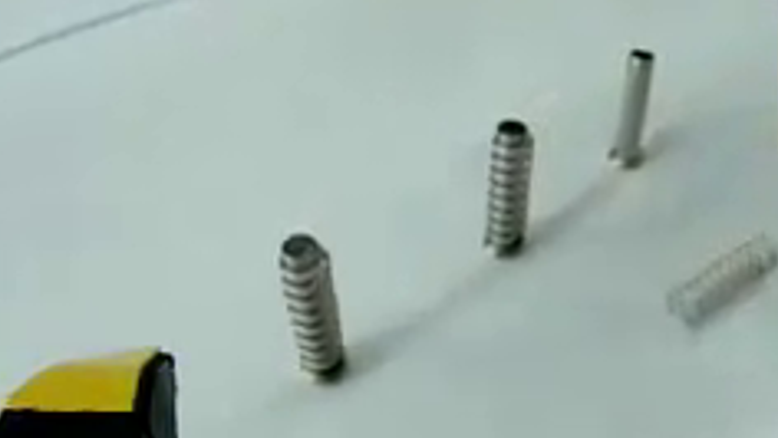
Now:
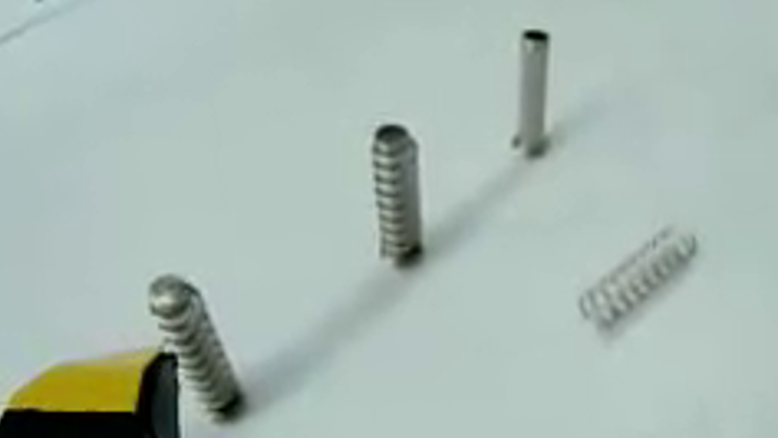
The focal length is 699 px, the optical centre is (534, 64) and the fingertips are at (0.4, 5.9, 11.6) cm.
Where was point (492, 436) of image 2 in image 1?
[579, 415]
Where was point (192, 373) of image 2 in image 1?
[304, 334]
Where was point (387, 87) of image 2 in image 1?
[491, 94]
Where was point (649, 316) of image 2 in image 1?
[729, 319]
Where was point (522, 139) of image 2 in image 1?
[619, 151]
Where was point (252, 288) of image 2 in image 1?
[364, 261]
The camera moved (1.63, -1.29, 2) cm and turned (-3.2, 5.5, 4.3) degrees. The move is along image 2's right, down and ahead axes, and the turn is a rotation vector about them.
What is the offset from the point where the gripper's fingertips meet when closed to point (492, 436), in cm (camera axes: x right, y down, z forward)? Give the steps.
Same point in image 1: (579, 415)
Lens distortion: too large to triangulate
Depth by eye ≈ 19.3 cm
Right of the camera ≈ -1.3 cm
Down from the camera ≈ 11.5 cm
Offset = (right, down, depth) - fingertips = (-1.3, 11.5, 19.3) - (0.4, 5.9, 11.6) = (-1.7, 5.6, 7.7) cm
Would the fingertips close on that exact spot? no
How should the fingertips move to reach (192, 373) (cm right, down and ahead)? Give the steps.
Same point in image 1: (304, 334)
Lens distortion: too large to triangulate
Depth by eye ≈ 17.5 cm
Right of the camera ≈ -10.2 cm
Down from the camera ≈ 9.2 cm
Offset = (right, down, depth) - fingertips = (-10.2, 9.2, 17.5) - (0.4, 5.9, 11.6) = (-10.6, 3.3, 5.9) cm
Would the fingertips close on that exact spot? no
